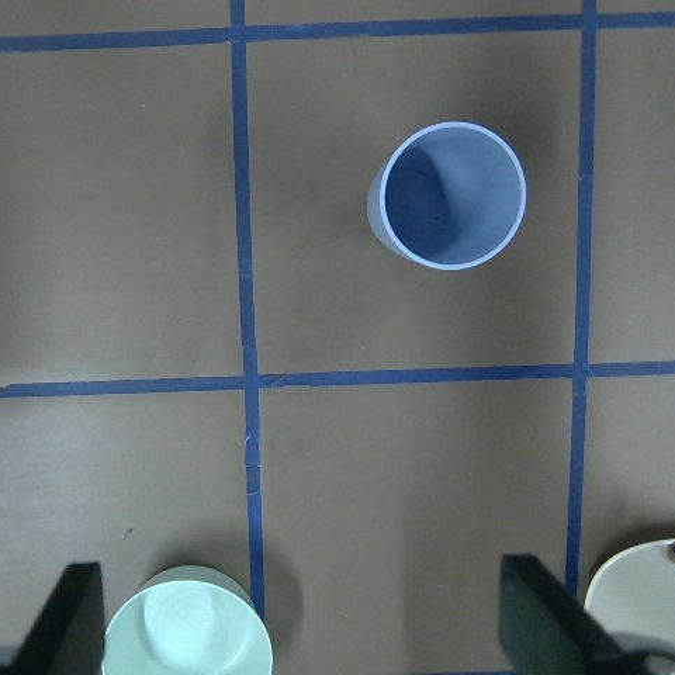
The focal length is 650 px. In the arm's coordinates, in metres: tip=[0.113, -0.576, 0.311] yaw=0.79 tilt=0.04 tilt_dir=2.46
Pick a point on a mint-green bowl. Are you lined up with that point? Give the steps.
Mint-green bowl: pixel (187, 625)
Spot straight below the gripper: (269, 387)
Gap right in the picture: about -0.064 m
Gap up in the picture: about -0.181 m
Picture right, in the arm's axes = (cos(yaw), sin(yaw)) = (cos(0.79), sin(0.79)) = (0.704, 0.710)
Picture up, in the arm's axes = (-sin(yaw), cos(yaw)) = (-0.710, 0.704)
Move = gap right * picture right + gap up * picture up = -0.064 * (0.704, 0.710) + (-0.181) * (-0.710, 0.704) = (0.083, -0.173) m
Target = tip + move = (0.113, -0.576) + (0.083, -0.173) = (0.196, -0.749) m
Length of the move = sqrt(0.083^2 + (-0.173)^2) = 0.192 m
Lined up (within 0.02 m)? 0.192 >= 0.02, so no
